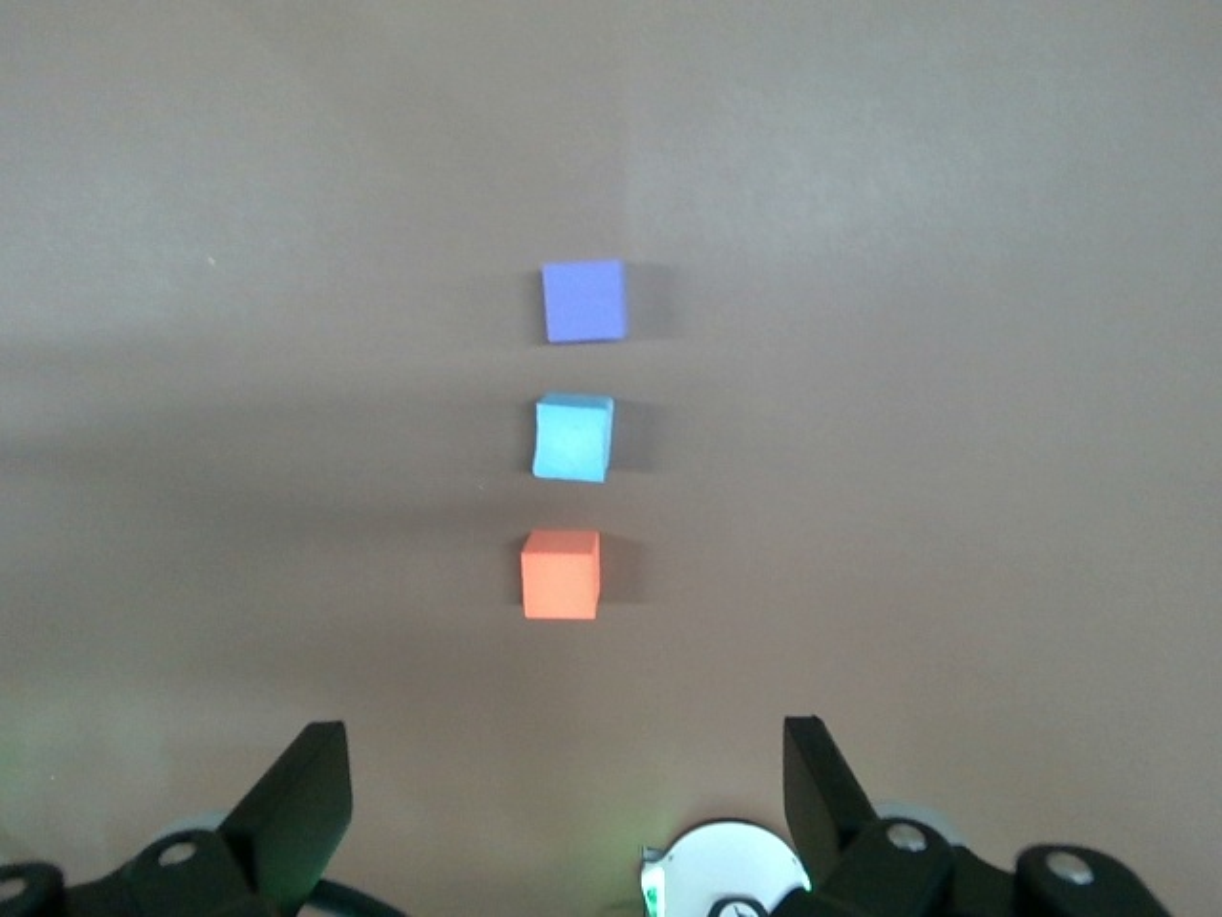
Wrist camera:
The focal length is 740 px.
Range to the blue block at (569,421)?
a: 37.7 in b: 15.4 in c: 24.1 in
c
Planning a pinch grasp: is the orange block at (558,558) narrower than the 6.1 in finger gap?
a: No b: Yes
b
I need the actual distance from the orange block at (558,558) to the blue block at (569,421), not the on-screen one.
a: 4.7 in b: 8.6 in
a
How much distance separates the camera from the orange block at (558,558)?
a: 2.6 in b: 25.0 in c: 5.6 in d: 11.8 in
b
